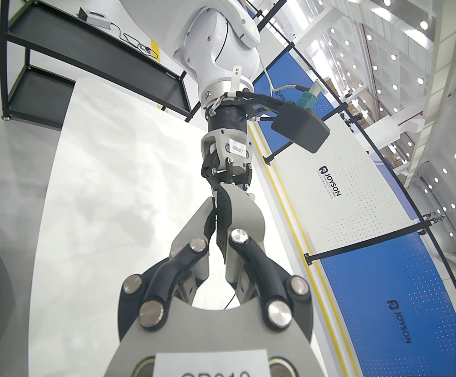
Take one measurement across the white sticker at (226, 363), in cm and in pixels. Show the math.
True size ≈ 3.2 cm
Opposite edges: (154, 363), (268, 363)
Apparent size = 268 - 154 = 114 px
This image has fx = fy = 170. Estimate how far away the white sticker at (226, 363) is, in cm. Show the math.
Depth = focal length × true size / apparent size = 170 × 3.2 / 114 = 4.8 cm
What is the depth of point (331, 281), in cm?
183.5
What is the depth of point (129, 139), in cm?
35.7
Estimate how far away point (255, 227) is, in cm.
9.8
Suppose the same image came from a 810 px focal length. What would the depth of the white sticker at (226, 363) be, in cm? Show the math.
Depth = focal length × true size / apparent size = 810 × 3.2 / 114 = 22.7 cm
